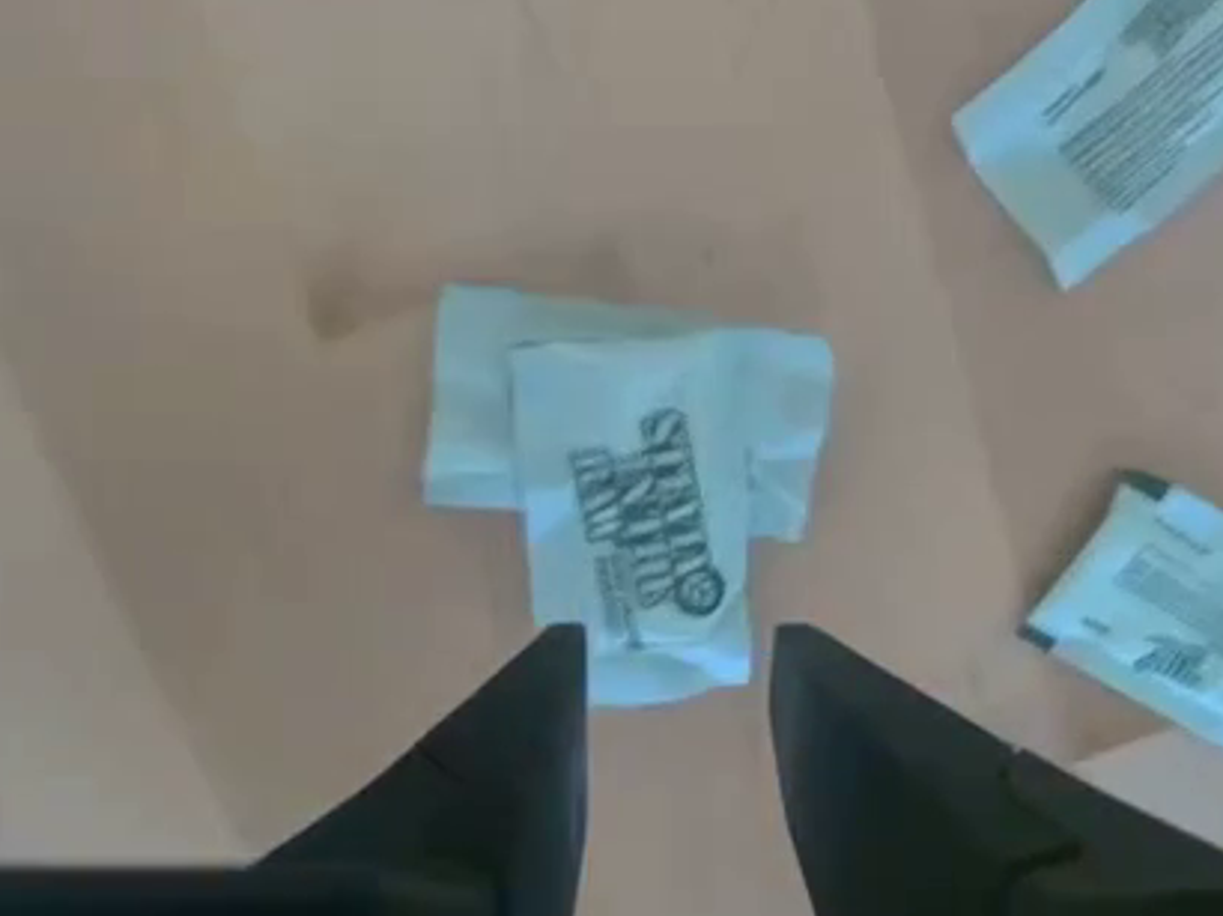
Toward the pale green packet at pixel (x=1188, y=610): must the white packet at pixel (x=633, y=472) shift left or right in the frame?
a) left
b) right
b) right

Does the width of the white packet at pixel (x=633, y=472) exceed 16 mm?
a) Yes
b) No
a) Yes

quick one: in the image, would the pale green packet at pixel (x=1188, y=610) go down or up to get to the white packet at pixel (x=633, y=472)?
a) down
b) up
b) up

